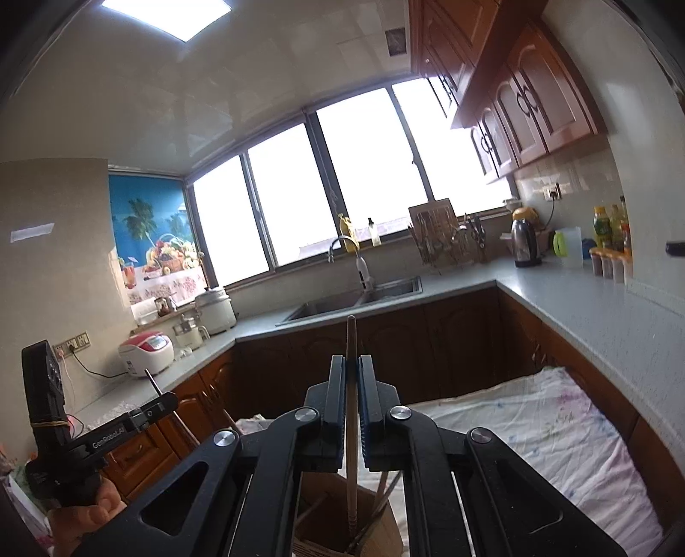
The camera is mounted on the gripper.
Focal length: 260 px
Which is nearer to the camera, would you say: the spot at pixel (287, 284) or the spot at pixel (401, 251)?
The spot at pixel (401, 251)
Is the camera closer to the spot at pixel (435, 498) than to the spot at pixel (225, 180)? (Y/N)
Y
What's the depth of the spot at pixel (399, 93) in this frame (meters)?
About 1.56 meters
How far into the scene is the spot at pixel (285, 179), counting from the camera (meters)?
About 1.92 meters
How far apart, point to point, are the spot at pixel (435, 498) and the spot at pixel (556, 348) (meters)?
About 0.74 meters
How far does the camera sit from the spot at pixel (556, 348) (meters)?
About 0.53 meters
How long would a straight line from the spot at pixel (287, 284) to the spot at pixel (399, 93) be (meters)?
About 1.74 meters
